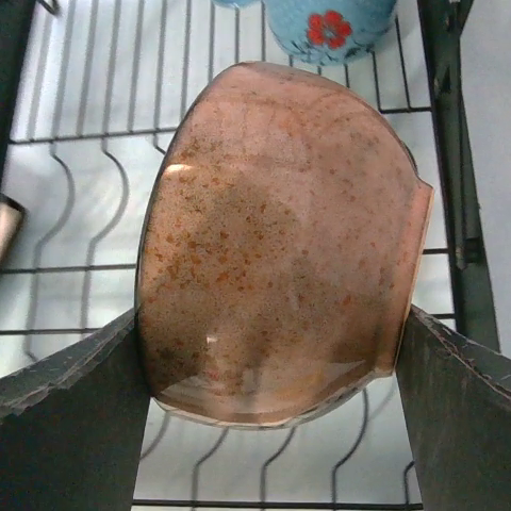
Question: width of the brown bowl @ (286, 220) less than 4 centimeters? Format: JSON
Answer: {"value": false}

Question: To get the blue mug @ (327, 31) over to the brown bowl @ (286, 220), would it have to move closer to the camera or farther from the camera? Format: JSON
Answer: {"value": "closer"}

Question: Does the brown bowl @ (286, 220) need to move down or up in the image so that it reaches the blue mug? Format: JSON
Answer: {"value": "up"}

